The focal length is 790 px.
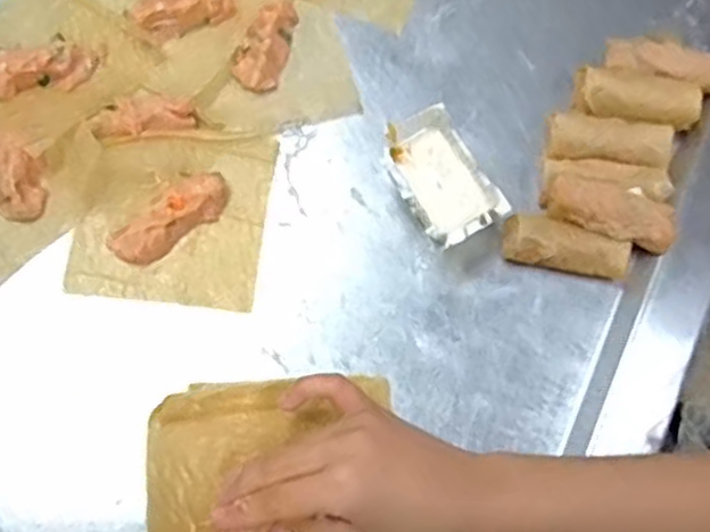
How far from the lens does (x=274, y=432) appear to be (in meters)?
0.44

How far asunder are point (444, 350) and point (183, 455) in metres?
0.16

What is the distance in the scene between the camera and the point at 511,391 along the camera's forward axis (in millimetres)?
467

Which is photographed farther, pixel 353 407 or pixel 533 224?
pixel 533 224

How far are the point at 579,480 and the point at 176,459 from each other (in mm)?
215

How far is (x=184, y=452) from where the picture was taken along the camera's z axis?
441mm

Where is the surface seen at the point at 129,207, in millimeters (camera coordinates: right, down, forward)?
(-139, -36, 490)

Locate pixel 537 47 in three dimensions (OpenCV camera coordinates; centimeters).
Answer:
(12.4, -14.9, 53.5)

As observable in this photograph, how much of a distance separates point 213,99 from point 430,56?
0.485 feet

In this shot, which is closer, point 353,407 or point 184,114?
point 353,407

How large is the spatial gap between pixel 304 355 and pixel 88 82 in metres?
0.23

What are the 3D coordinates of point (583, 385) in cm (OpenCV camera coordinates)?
(13.4, 7.0, 46.6)

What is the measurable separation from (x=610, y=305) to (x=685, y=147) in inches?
4.90

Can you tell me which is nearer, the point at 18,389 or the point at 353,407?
the point at 353,407

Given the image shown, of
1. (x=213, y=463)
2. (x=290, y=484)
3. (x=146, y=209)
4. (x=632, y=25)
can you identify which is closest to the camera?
(x=290, y=484)

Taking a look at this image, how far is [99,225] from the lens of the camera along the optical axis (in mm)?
486

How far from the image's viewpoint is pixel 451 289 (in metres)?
0.48

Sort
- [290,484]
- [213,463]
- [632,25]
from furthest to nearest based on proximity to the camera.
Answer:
[632,25] > [213,463] > [290,484]

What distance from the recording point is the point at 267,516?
0.40 meters

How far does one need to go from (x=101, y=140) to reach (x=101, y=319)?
0.11 m

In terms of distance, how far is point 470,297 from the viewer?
483 millimetres

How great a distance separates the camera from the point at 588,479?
394 millimetres

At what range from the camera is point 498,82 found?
52.9cm
